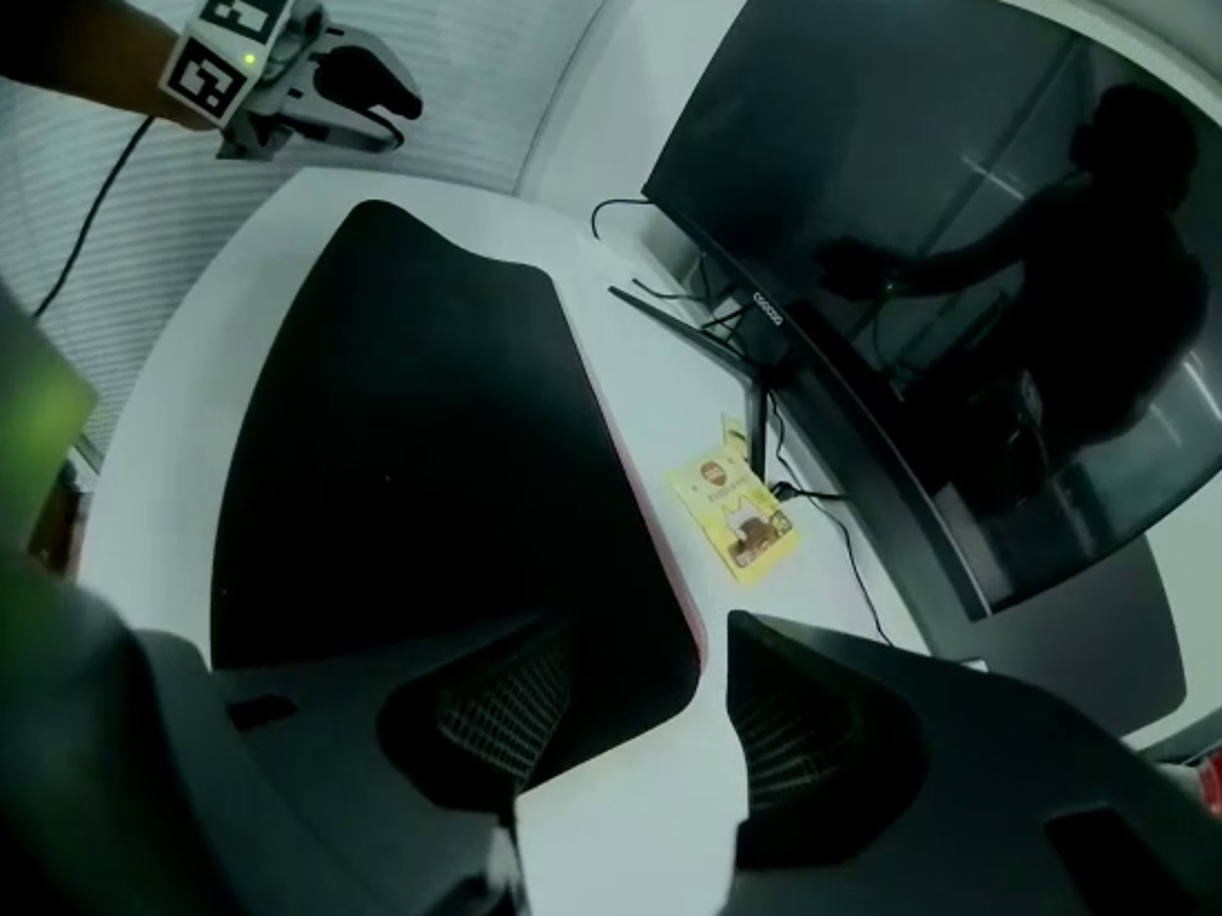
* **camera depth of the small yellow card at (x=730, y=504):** 24.6 cm
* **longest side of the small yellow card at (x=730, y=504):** 9.8 cm
